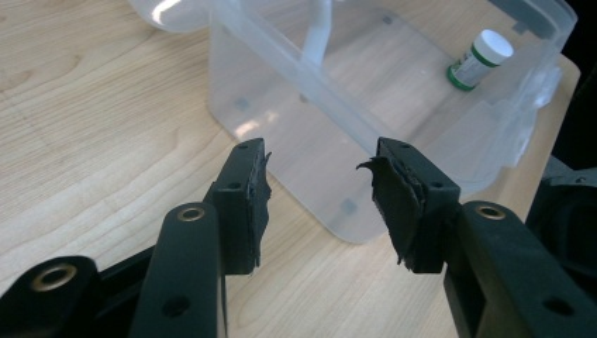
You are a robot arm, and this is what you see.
* **the spot at pixel (247, 134) z distance from camera:** 22.2 cm
* **the spot at pixel (356, 180)–the spot at pixel (348, 278) distance:** 7.7 cm
* **closer to camera (the spot at pixel (247, 103) vs the spot at pixel (356, 180)):** the spot at pixel (356, 180)
* **depth order the spot at pixel (348, 278) vs the spot at pixel (334, 161) - farther:** the spot at pixel (348, 278)
* **camera-nearest of the spot at pixel (373, 245) and the spot at pixel (258, 96):** the spot at pixel (258, 96)
* **estimated 3D distance, the spot at pixel (247, 134) to the spot at pixel (334, 161):** 7.7 cm
* **distance from the spot at pixel (373, 245) to the spot at pixel (258, 96):** 13.5 cm
